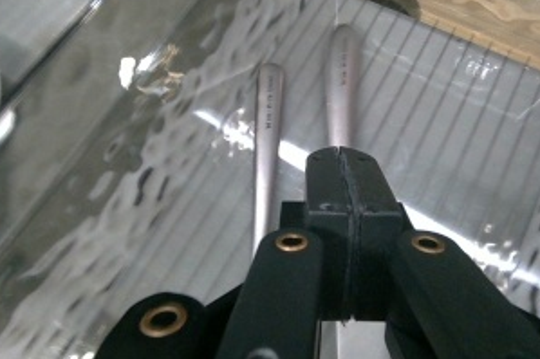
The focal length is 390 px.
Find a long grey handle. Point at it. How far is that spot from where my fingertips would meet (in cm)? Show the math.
Where the fingertips would meet: at (328, 172), depth ≈ 11.2 cm
Long grey handle: at (342, 67), depth ≈ 20.6 cm
Forward = object depth - fingertip depth = 20.6 - 11.2 = 9.4 cm
Right of the fingertips ≈ 1.5 cm
Down from the fingertips ≈ -4.9 cm
Straight-line distance = √(forward² + right² + down²) = √(9.4² + 1.5² + (-4.9)²) = 10.7 cm
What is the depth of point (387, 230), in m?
0.078
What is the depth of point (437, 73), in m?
0.204
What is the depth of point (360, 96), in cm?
20.0
